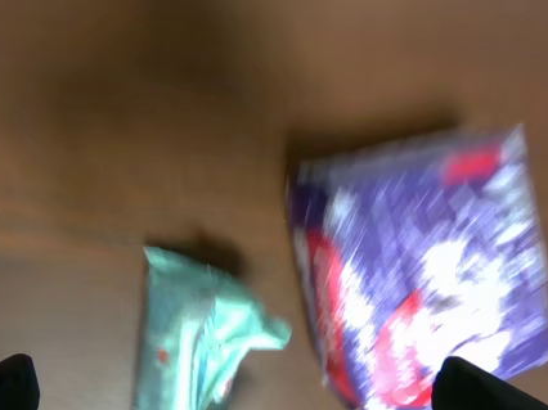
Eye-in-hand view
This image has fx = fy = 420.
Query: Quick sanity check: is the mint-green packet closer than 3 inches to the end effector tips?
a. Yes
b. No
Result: b
